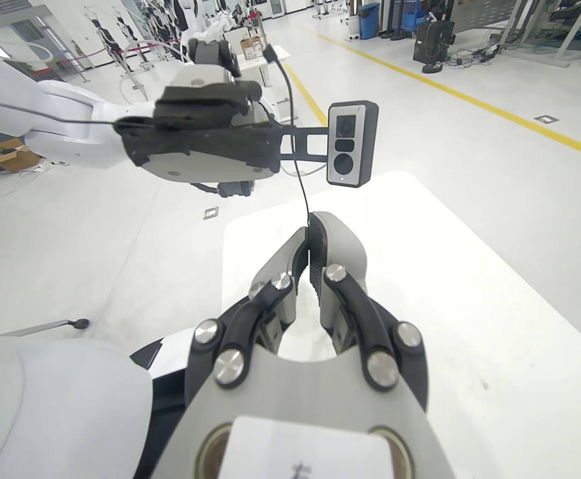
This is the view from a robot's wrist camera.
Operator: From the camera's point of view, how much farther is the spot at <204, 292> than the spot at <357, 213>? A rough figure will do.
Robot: 2 ft
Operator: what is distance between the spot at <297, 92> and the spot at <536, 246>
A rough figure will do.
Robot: 11 ft
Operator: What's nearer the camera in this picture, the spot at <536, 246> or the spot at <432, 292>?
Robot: The spot at <432, 292>
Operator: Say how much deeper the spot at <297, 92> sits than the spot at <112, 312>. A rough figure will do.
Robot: 6 ft
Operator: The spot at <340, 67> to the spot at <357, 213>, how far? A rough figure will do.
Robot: 14 ft
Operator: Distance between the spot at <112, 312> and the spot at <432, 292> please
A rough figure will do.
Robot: 6 ft
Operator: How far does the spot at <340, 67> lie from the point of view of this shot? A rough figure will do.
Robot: 12 ft
